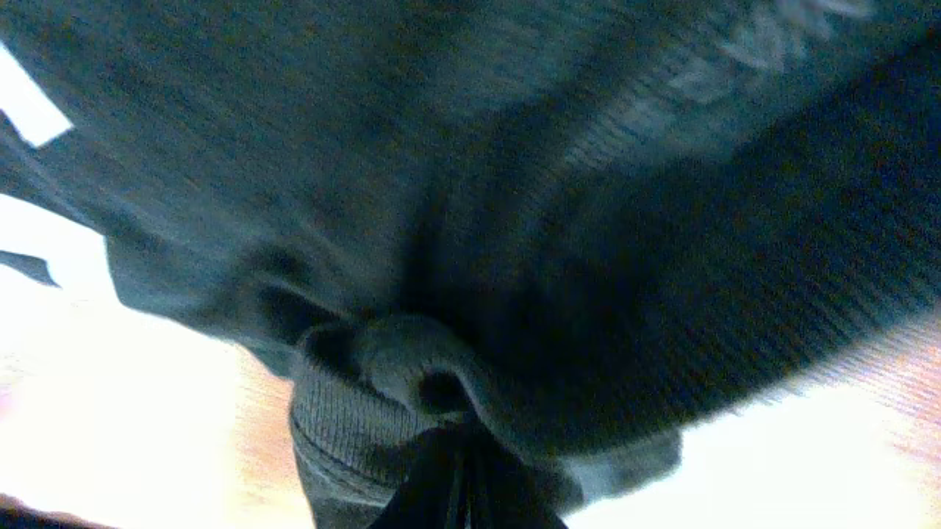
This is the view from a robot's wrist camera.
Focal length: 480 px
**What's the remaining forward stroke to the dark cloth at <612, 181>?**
46 mm

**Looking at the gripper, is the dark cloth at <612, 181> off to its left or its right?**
Right

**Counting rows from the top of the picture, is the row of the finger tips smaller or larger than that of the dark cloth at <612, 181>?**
Larger

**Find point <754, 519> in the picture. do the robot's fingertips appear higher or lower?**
Higher

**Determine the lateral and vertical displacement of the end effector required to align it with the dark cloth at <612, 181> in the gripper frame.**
36 mm right, 40 mm up

